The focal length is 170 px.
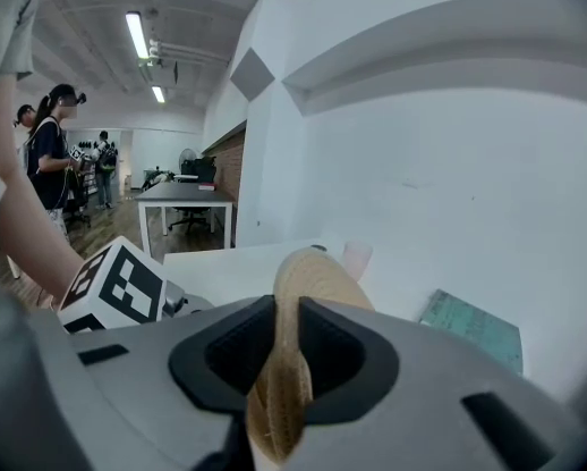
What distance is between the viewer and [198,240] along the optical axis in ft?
7.24

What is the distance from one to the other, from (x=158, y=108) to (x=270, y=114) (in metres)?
5.88

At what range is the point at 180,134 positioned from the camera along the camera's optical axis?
4.17 metres

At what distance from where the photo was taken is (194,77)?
2.63 m

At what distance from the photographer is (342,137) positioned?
589 millimetres

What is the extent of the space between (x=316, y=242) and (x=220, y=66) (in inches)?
137.06

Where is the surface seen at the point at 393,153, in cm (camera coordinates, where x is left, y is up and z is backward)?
(-30.8, 23.9, -44.2)

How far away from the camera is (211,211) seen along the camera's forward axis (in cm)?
251.0

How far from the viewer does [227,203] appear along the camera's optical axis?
139.3 cm

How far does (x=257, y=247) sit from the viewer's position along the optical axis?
1.926ft

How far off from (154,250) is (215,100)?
3.02 meters

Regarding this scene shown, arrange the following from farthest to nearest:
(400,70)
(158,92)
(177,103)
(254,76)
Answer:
(177,103), (158,92), (254,76), (400,70)

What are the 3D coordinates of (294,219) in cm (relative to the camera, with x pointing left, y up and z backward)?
(-0.3, 8.6, -92.6)

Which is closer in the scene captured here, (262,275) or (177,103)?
(262,275)

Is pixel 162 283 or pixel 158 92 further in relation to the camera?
pixel 158 92

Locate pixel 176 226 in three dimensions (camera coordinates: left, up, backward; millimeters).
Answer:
(1947, 107, -2491)

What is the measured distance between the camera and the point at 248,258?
0.51 meters

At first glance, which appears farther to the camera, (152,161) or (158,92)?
(152,161)

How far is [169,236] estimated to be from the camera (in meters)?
2.13

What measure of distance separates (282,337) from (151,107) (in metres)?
6.66

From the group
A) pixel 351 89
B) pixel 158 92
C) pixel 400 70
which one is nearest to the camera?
pixel 400 70

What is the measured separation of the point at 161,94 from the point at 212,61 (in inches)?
105.93

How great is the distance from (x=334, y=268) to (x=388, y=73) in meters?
0.66
